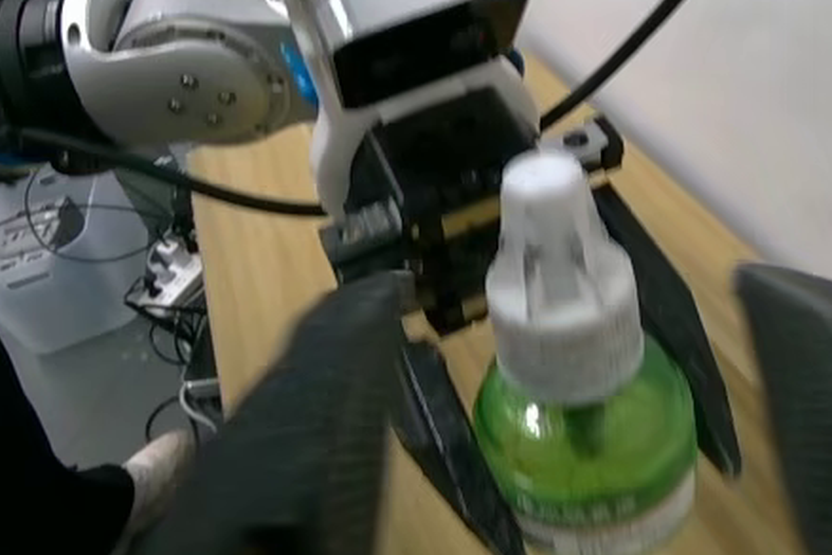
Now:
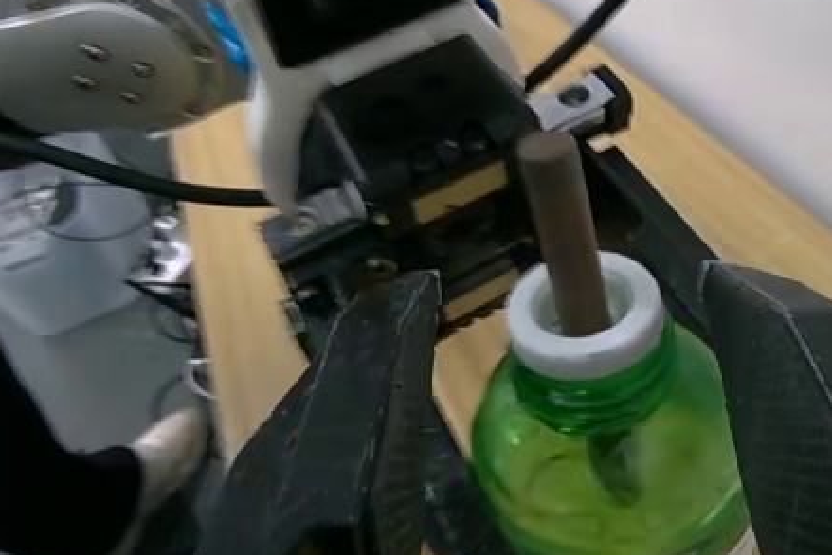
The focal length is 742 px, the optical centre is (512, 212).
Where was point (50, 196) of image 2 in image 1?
[53, 216]
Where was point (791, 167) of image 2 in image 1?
[750, 218]
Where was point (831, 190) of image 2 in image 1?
[782, 240]
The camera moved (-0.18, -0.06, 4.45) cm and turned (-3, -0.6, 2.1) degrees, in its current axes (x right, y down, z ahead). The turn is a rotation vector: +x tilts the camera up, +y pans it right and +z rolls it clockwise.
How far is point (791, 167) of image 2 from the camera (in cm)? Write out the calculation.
Same point in image 1: (750, 218)
Lens distortion: small
Corrected for the turn = (750, 218) rotated by (3, 0.6, -2.1) degrees = (758, 170)
Disparity in x = 758 − 791 = -33 px
Pixels from centre = 758 − 512 = 246 px
Depth = (focal length × move right − pixels from centre × move ahead) ÷ disparity = (742 × (-0.18) − 246 × 4.45) ÷ (-33) = (-133.56 − 1094.7) ÷ (-33) = -1228.26 ÷ (-33) = 37.2 cm
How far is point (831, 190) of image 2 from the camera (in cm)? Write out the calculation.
Same point in image 1: (782, 240)
Lens distortion: small
Corrected for the turn = (782, 240) rotated by (3, 0.6, -2.1) degrees = (791, 191)
Disparity in x = 791 − 831 = -40 px
Pixels from centre = 791 − 512 = 279 px
Depth = (focal length × move right − pixels from centre × move ahead) ÷ disparity = (742 × (-0.18) − 279 × 4.45) ÷ (-40) = (-133.56 − 1241.55) ÷ (-40) = -1375.11 ÷ (-40) = 34.4 cm
